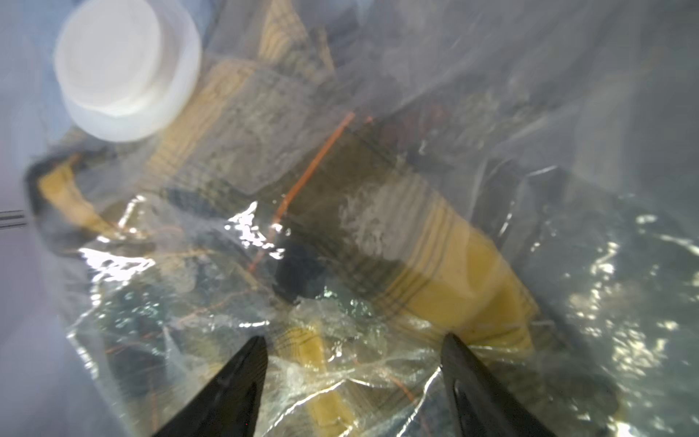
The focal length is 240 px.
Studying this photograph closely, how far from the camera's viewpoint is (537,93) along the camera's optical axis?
9.4 cm

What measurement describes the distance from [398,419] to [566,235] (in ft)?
0.346

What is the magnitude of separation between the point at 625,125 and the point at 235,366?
0.150 m

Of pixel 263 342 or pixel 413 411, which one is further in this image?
pixel 413 411

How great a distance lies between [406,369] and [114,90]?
0.150 metres

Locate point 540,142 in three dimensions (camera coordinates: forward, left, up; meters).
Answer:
(0.097, -0.076, 0.027)

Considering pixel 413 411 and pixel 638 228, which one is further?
pixel 413 411

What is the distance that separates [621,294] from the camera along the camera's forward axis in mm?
92

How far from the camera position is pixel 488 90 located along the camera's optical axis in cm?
10.2

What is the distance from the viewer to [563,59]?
8.9 centimetres

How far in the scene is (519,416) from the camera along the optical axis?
0.196ft

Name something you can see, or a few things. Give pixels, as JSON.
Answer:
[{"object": "plaid shirt", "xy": [434, 264]}, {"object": "valve", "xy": [121, 68]}]

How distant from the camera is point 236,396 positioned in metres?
0.073

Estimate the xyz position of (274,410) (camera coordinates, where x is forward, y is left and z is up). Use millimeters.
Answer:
(129, 39, -96)

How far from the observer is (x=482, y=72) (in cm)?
10.2

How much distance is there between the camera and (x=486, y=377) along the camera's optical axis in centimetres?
7.1

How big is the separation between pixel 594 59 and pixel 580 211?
0.165 ft
